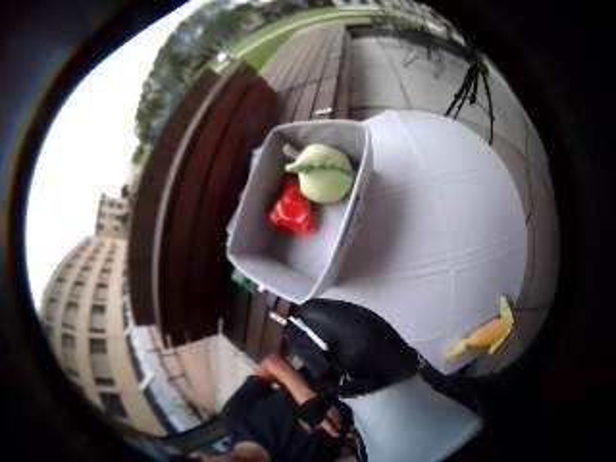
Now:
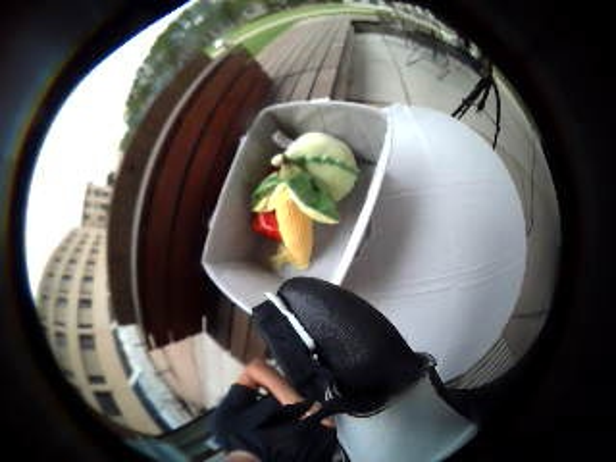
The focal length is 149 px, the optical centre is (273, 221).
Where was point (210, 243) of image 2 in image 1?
[233, 240]
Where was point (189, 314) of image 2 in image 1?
[206, 315]
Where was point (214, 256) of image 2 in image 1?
[238, 248]
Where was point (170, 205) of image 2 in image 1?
[191, 212]
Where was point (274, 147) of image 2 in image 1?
[285, 158]
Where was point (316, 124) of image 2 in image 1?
[317, 138]
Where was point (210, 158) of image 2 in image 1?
[226, 169]
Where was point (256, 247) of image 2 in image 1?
[273, 241]
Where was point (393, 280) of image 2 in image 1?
[390, 264]
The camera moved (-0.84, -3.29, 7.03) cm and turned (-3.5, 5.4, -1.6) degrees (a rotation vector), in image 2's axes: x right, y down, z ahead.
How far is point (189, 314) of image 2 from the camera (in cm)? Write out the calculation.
Same point in image 1: (206, 315)
Lens distortion: too large to triangulate
Depth ≈ 89.5 cm
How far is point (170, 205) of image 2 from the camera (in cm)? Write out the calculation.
Same point in image 1: (191, 212)
Lens distortion: too large to triangulate
Depth ≈ 77.0 cm
